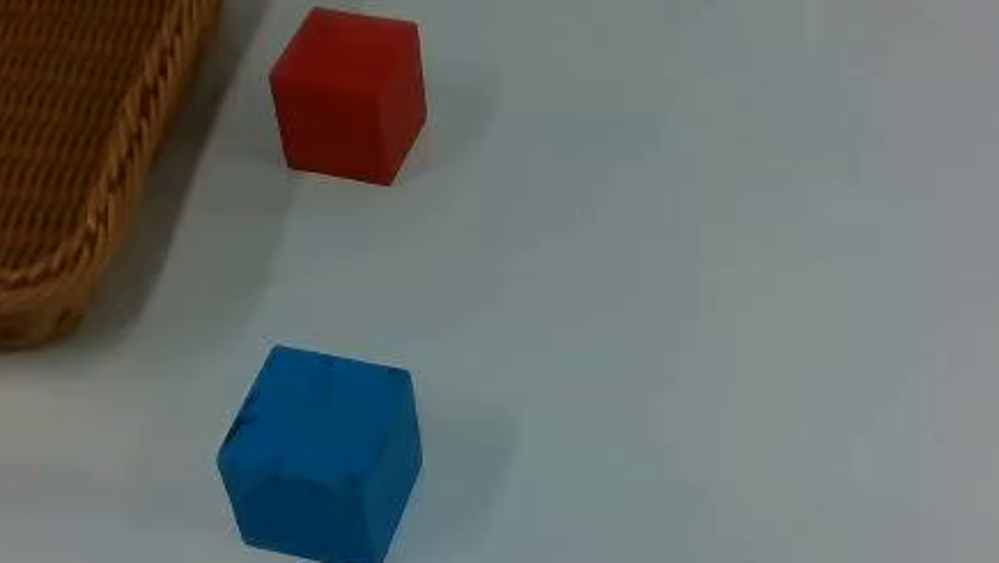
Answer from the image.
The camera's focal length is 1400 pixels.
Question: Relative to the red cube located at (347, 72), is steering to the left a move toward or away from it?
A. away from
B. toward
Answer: B. toward

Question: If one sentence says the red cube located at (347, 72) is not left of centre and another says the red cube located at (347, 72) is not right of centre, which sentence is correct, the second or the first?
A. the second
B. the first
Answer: A. the second

